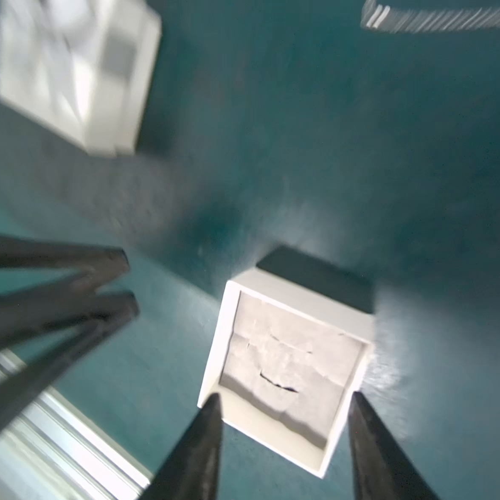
- Fingertips to the open box at column 222, row 348: how far, in centimeters? Digits only.
= 7.2
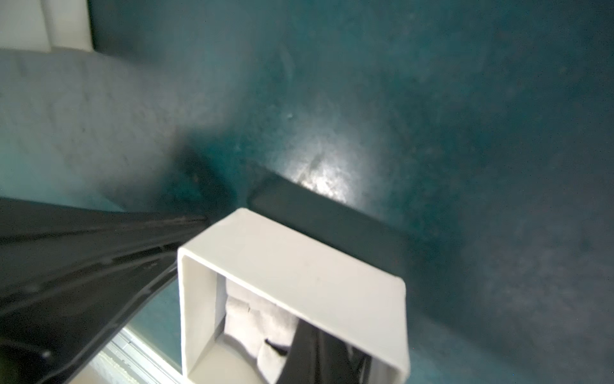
- Fingertips to the open square white jewelry box at column 299, row 265: how far, in centimeters? Digits only.
= 3.2
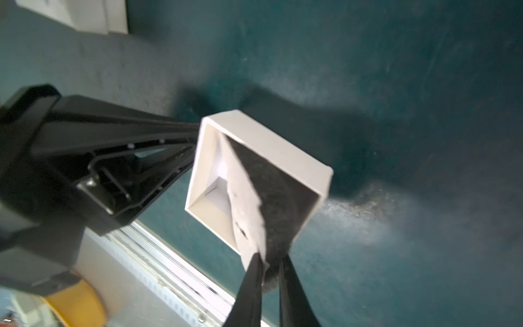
- Fingertips to the jewelry box at column 268, row 142: how far, in centimeters? Digits only.
= 6.2
